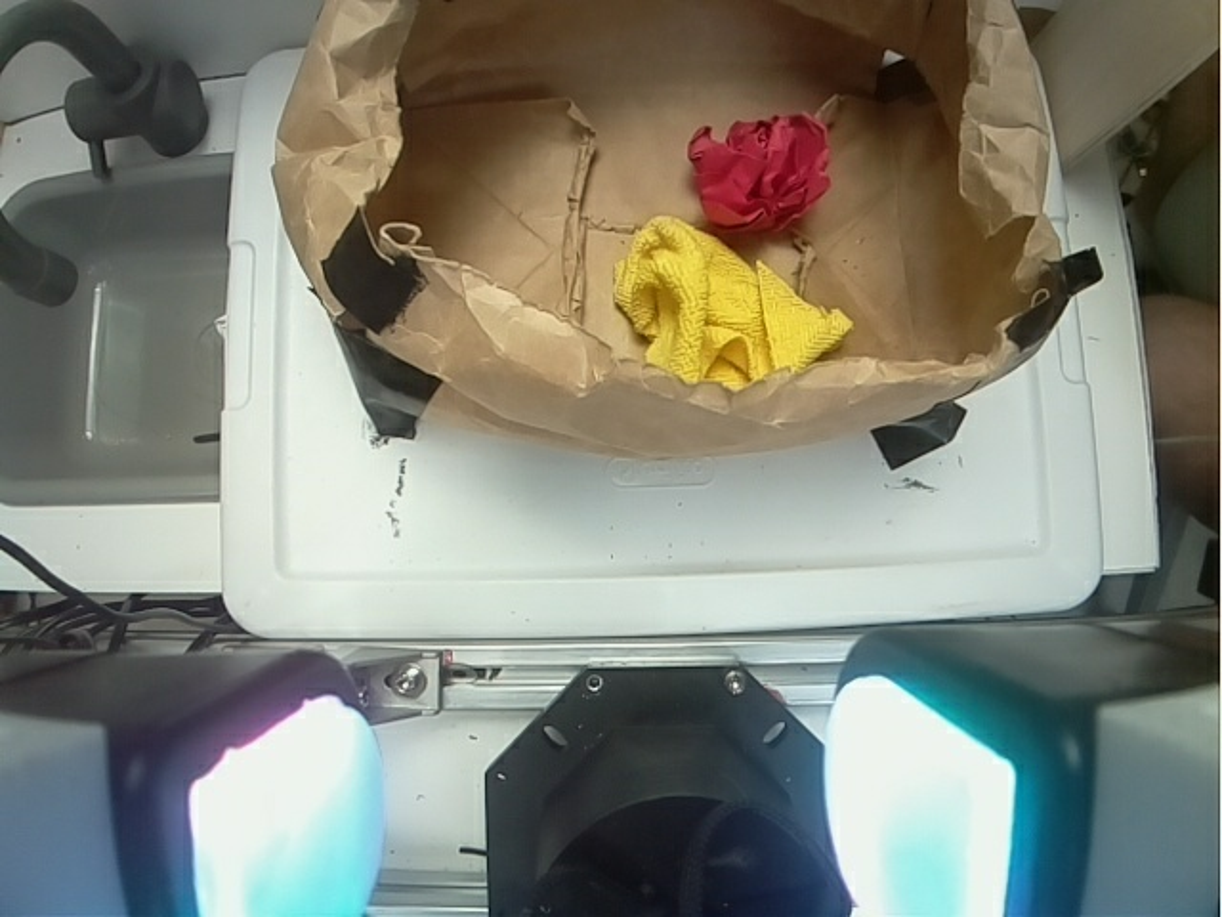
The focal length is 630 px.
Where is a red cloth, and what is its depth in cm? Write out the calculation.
Pixel: (764, 174)
Edges: (696, 186), (826, 167)
Span in pixels = sqrt((826 - 696)^2 + (186 - 167)^2) = 131 px
Actual span ≈ 5.6 cm
Distance from the camera = focal length * actual span / span in pixels = 630 * 5.6 / 131 = 26.9 cm
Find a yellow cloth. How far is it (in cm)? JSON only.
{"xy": [718, 306], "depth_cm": 27.3}
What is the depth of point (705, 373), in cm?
27.8
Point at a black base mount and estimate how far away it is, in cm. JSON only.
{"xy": [661, 786], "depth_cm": 20.4}
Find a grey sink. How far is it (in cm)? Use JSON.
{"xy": [107, 325], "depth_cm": 32.6}
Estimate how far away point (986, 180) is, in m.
0.20
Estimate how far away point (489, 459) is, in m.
0.29
